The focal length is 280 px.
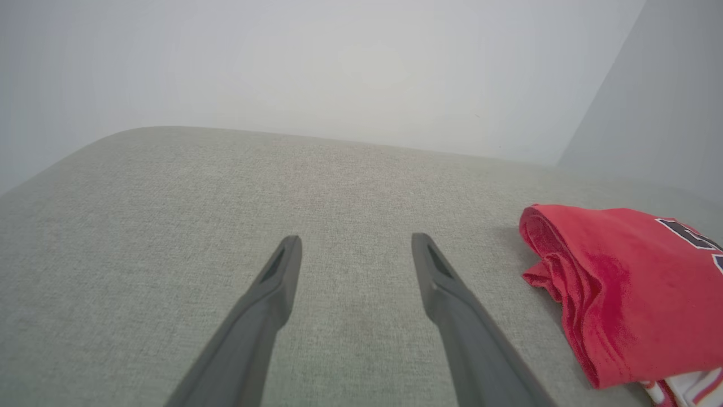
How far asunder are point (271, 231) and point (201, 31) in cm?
51.6

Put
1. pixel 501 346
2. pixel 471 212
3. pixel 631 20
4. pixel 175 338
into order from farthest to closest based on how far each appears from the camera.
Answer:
pixel 631 20, pixel 471 212, pixel 175 338, pixel 501 346

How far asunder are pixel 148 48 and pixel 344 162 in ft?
1.687

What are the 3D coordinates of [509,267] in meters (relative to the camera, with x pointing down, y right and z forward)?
(0.065, 0.129, 0.238)

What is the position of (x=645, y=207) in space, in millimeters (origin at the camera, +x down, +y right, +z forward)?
(19, 384, 357)

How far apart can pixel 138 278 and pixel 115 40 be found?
604 mm

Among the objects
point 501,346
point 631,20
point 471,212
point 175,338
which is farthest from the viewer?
point 631,20

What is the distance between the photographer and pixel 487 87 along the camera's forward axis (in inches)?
24.11

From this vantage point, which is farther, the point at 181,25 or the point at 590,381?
the point at 181,25

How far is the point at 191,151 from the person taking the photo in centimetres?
36.4

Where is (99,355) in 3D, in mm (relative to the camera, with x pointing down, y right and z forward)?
(97, -155, 155)

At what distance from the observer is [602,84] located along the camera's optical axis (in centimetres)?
60.1

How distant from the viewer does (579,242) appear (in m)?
0.211

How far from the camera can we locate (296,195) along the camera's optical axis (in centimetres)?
29.3

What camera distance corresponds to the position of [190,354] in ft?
0.533

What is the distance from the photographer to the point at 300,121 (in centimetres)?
64.0

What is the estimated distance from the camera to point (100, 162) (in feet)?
1.085

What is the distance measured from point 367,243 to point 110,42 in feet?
2.259

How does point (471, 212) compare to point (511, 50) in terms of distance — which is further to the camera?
point (511, 50)

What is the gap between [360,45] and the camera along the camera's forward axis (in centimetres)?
56.0

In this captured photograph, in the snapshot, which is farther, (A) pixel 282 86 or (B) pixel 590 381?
(A) pixel 282 86

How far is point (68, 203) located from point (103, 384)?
0.686 ft

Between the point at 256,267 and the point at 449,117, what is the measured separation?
0.571m
